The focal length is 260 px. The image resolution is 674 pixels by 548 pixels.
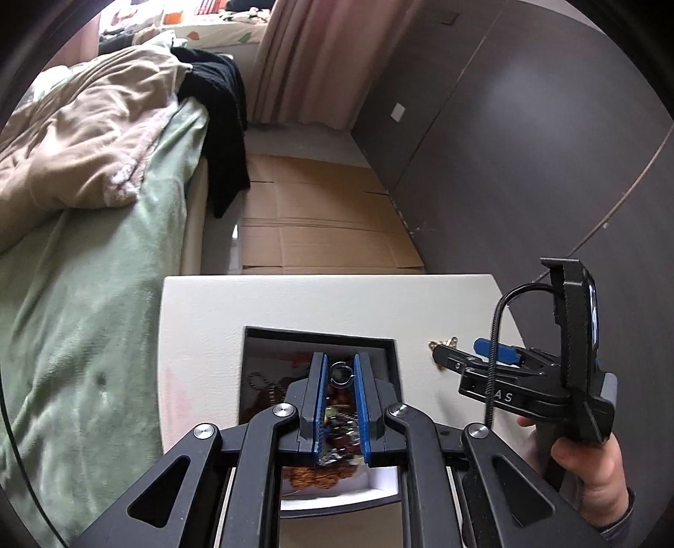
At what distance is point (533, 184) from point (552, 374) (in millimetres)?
659

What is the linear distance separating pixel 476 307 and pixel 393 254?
67.6 centimetres

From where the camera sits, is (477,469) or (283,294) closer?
(477,469)

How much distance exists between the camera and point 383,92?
1.09 m

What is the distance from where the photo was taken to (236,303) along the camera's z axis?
210 mm

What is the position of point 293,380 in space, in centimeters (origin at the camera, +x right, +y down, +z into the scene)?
(-3.1, 5.9, 16.6)

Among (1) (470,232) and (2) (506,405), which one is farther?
(1) (470,232)

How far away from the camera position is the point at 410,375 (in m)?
0.23

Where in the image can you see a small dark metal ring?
(340,374)

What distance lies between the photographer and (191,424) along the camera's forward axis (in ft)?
0.48

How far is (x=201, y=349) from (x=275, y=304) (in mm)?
75

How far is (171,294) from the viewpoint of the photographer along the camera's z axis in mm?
192

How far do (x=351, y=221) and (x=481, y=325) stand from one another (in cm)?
77.8

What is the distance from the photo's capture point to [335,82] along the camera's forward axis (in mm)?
1063

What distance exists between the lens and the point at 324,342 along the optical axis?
168 millimetres

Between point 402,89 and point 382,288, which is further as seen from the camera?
point 402,89

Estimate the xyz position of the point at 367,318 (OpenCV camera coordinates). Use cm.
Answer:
(2.7, 2.5, 24.8)

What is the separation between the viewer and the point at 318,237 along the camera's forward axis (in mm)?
893
